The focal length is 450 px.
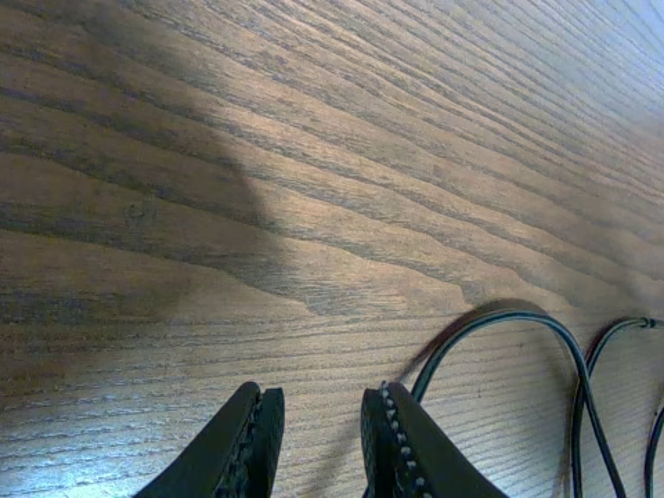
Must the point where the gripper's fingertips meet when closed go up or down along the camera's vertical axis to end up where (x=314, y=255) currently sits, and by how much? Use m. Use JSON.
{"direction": "up", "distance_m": 0.032}

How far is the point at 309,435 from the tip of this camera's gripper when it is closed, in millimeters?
57

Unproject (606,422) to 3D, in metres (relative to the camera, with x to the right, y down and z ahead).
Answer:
(0.172, 0.109, 0.282)

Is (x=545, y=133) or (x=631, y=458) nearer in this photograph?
(x=545, y=133)

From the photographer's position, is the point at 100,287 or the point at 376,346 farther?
the point at 376,346

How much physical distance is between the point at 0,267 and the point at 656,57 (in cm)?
44.3

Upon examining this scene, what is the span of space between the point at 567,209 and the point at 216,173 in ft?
0.692

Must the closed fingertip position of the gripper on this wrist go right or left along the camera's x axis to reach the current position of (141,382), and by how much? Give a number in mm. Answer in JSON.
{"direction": "left", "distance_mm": 46}

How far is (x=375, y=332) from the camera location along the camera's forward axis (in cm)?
16.4

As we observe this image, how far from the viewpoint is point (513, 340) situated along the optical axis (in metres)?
0.219

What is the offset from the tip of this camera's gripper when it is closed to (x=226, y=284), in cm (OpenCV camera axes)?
(-2.8, -2.4, 3.3)

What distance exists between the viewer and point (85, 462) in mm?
105

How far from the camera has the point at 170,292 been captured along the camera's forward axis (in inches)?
4.67

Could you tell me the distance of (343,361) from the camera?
0.154m

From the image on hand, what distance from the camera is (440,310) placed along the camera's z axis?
0.612ft

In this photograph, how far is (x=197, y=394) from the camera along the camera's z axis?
4.82 inches

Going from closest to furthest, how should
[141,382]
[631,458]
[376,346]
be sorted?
[141,382] → [376,346] → [631,458]

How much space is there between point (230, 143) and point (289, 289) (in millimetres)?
48

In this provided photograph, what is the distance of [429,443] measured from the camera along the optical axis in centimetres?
6.8

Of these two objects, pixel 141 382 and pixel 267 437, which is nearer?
pixel 267 437

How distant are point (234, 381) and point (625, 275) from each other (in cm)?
28.8

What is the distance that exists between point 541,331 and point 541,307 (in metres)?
0.012

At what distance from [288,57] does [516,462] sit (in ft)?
0.687

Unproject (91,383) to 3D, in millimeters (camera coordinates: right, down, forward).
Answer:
(-58, 32, 106)

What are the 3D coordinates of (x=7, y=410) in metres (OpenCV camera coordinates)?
(-0.071, 0.035, 0.096)

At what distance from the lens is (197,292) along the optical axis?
123mm

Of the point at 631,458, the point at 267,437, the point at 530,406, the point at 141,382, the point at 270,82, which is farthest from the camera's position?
the point at 631,458
